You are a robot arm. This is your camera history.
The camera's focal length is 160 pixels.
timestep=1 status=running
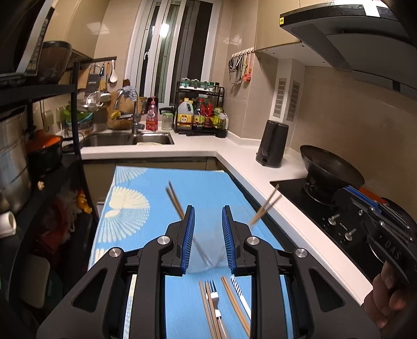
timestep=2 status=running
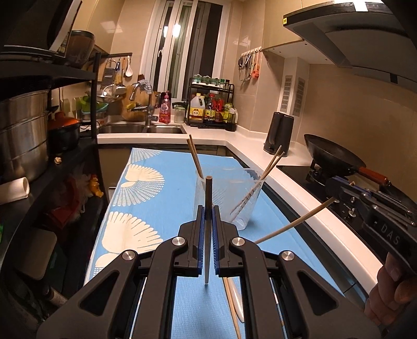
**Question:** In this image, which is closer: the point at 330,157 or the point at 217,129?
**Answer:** point at 330,157

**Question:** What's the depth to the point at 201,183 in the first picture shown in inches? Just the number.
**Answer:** 26.3

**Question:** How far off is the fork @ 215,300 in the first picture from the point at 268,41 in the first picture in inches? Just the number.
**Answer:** 46.4

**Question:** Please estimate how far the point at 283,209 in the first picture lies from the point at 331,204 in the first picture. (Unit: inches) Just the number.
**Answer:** 10.7

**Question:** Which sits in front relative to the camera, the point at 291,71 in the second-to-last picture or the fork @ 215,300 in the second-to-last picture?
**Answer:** fork @ 215,300 in the second-to-last picture

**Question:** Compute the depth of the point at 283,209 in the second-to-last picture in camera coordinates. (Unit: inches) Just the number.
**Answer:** 19.6

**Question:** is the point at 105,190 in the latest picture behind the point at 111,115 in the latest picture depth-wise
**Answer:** no

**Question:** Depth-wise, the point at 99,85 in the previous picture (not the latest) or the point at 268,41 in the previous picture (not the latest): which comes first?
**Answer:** point at 268,41 in the previous picture (not the latest)

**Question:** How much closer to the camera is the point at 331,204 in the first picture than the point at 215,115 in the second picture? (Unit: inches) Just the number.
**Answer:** 32.0

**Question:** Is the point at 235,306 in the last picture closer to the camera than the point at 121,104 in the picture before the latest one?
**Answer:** yes

